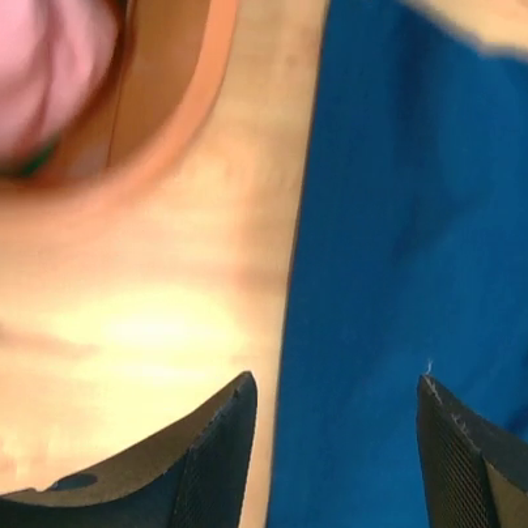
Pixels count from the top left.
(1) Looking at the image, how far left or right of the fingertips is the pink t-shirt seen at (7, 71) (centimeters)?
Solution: left 14.2
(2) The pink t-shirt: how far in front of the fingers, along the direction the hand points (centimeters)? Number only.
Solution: 13.8
